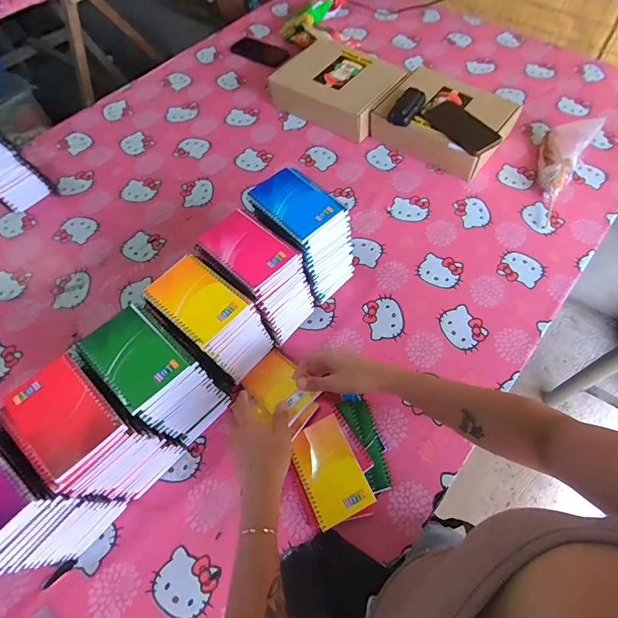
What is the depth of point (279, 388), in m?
0.591
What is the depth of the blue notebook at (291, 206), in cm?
56.5
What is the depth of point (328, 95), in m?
0.885
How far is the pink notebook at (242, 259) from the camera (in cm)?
54.2
